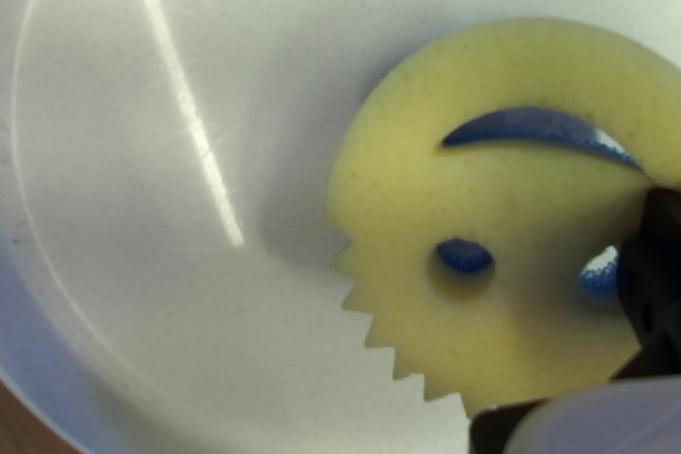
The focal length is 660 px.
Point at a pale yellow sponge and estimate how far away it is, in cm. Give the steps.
Pixel: (504, 339)
Edges: (411, 373), (615, 33)
Span in the image = sqrt((615 - 411)**2 + (373 - 33)**2) = 397 px
True span ~ 9.6 cm
Depth = focal length * true span / span in the image = 660 * 9.6 / 397 = 16.0 cm
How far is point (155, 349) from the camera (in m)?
0.21
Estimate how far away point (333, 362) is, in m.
0.23
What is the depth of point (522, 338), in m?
0.17
